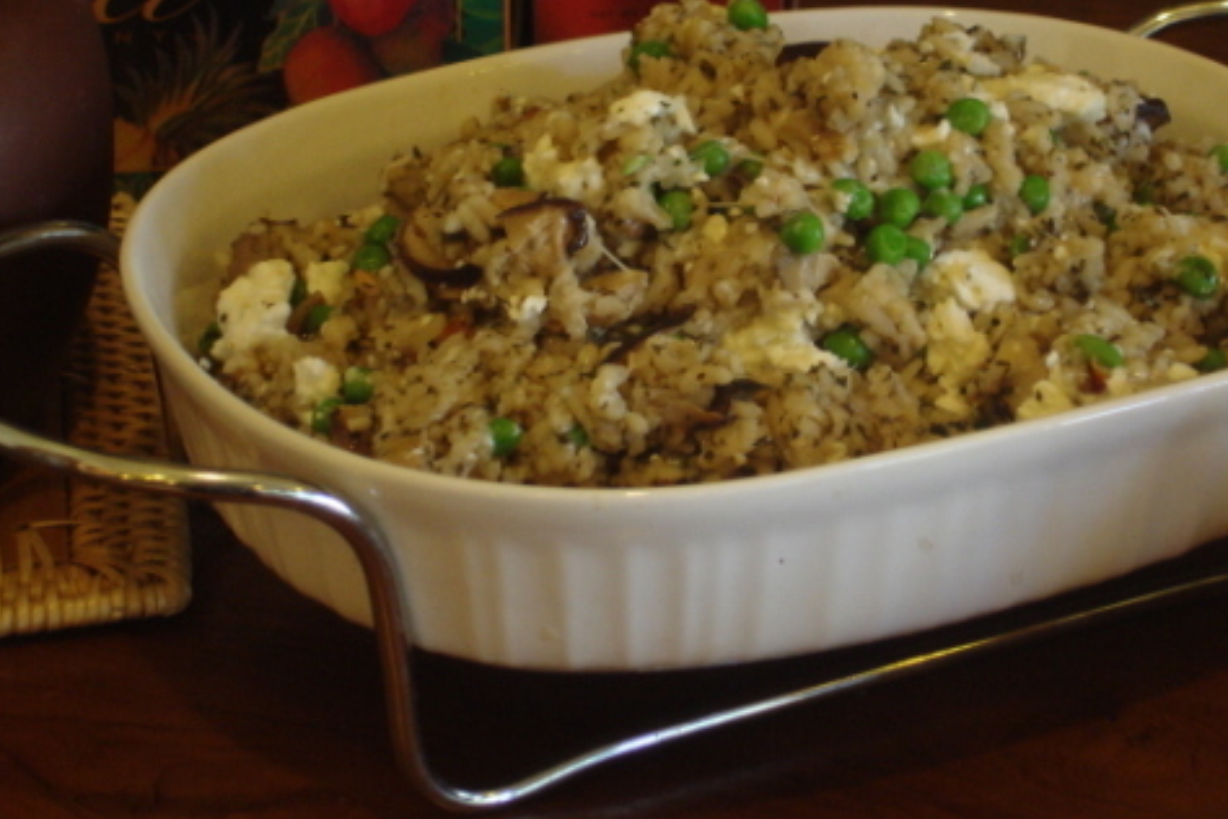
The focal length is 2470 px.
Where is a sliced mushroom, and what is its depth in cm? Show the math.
Position in the image: (547, 231)
Edges: (509, 239), (591, 224)
Size in the image = sqrt((591 - 509)^2 + (239 - 224)^2) = 83 px
Actual size: about 1.8 cm
Depth = focal length * actual size / size in the image = 2470 * 1.8 / 83 = 53.6 cm
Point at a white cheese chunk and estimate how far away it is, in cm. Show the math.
Position in the image: (255, 307)
Edges: (218, 358), (286, 260)
Size in the image = sqrt((286 - 218)^2 + (358 - 260)^2) = 119 px
Actual size: about 2.6 cm
Depth = focal length * actual size / size in the image = 2470 * 2.6 / 119 = 54.0 cm
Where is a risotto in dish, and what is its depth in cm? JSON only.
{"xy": [768, 260], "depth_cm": 52.4}
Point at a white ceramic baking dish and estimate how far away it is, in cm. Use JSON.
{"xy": [796, 517], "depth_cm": 46.6}
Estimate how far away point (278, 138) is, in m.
0.591
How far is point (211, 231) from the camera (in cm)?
57.5
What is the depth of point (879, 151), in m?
0.550
